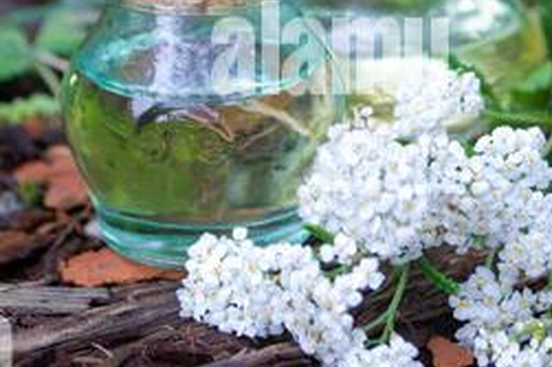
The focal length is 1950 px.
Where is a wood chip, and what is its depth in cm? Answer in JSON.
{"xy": [108, 269], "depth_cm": 37.3}
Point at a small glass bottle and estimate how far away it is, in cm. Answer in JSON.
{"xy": [196, 75], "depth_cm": 36.2}
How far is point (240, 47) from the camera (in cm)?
36.7
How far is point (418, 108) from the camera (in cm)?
34.9
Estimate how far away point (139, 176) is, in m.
0.365
